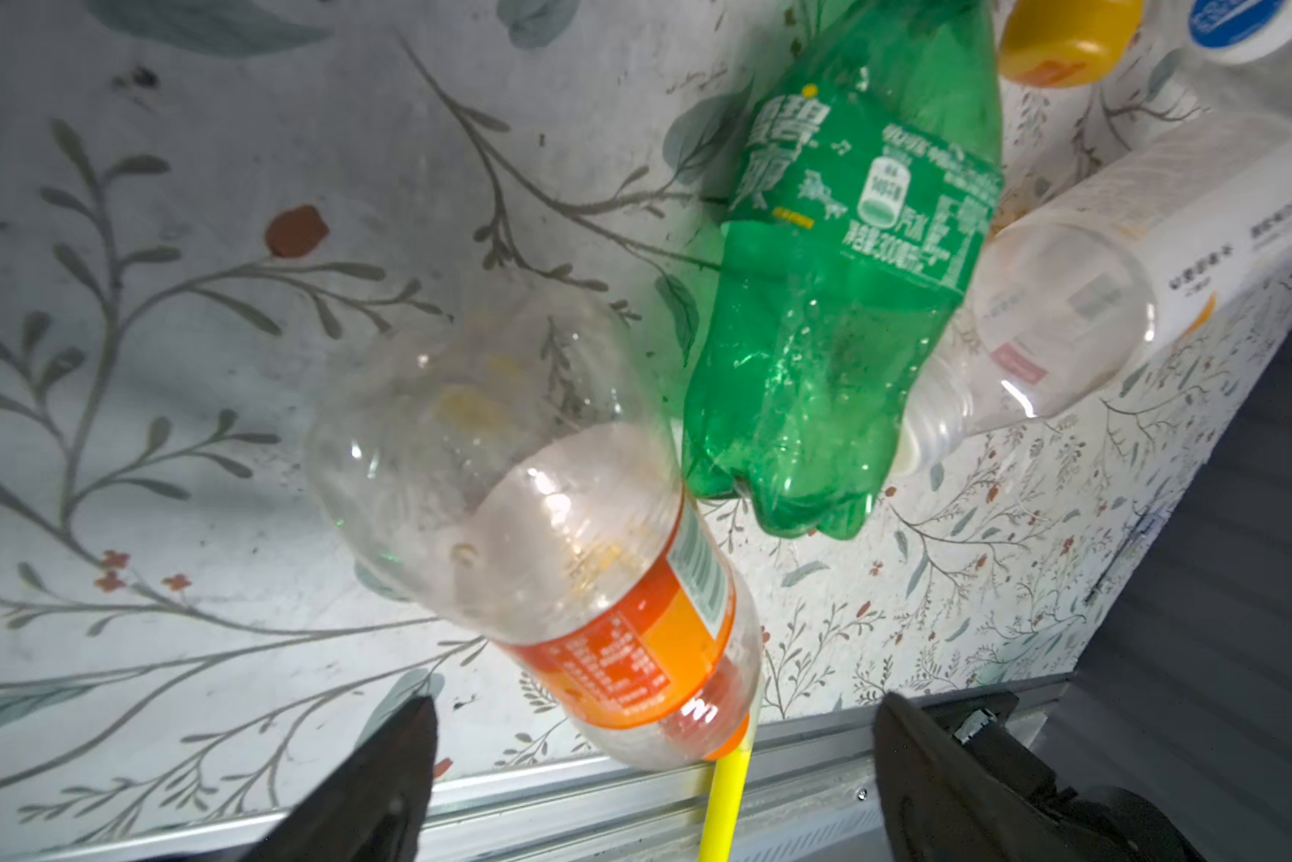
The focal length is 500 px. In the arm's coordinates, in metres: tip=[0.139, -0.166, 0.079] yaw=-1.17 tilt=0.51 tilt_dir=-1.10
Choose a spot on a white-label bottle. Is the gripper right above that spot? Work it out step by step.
White-label bottle: pixel (1138, 259)
Going straight down, the gripper lands at: (621, 682)
Error right in the picture ~ 0.183 m
Error up in the picture ~ 0.070 m
Picture right, in the arm's axes = (cos(yaw), sin(yaw)) = (cos(-1.17), sin(-1.17)) = (0.390, -0.921)
Picture up, in the arm's axes = (-sin(yaw), cos(yaw)) = (0.921, 0.390)
Move = error right * picture right + error up * picture up = 0.183 * (0.390, -0.921) + 0.070 * (0.921, 0.390) = (0.136, -0.141) m
New position = tip + move = (0.139, -0.166) + (0.136, -0.141) = (0.275, -0.307) m
Distance to move = sqrt(0.136**2 + (-0.141)**2) = 0.196 m
Lined up (within 0.02 m)? 0.196 >= 0.02, so no
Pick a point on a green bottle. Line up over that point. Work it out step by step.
Green bottle: pixel (847, 267)
Going straight down, the gripper lands at: (621, 682)
Error right in the picture ~ 0.072 m
Error up in the picture ~ 0.072 m
Picture right, in the arm's axes = (cos(yaw), sin(yaw)) = (cos(-1.17), sin(-1.17)) = (0.390, -0.921)
Picture up, in the arm's axes = (-sin(yaw), cos(yaw)) = (0.921, 0.390)
Move = error right * picture right + error up * picture up = 0.072 * (0.390, -0.921) + 0.072 * (0.921, 0.390) = (0.094, -0.038) m
New position = tip + move = (0.139, -0.166) + (0.094, -0.038) = (0.233, -0.204) m
Distance to move = sqrt(0.094**2 + (-0.038)**2) = 0.101 m
Lined up already (within 0.02 m)? 0.101 >= 0.02, so no
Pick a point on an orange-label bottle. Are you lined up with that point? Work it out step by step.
Orange-label bottle: pixel (595, 582)
Going straight down, the gripper lands at: (621, 682)
Error right in the picture ~ -0.005 m
Error up in the picture ~ 0.027 m
Picture right, in the arm's axes = (cos(yaw), sin(yaw)) = (cos(-1.17), sin(-1.17)) = (0.390, -0.921)
Picture up, in the arm's axes = (-sin(yaw), cos(yaw)) = (0.921, 0.390)
Move = error right * picture right + error up * picture up = -0.005 * (0.390, -0.921) + 0.027 * (0.921, 0.390) = (0.023, 0.015) m
New position = tip + move = (0.139, -0.166) + (0.023, 0.015) = (0.162, -0.151) m
Distance to move = sqrt(0.023**2 + 0.015**2) = 0.027 m
Lined up (within 0.02 m)? 0.027 >= 0.02, so no
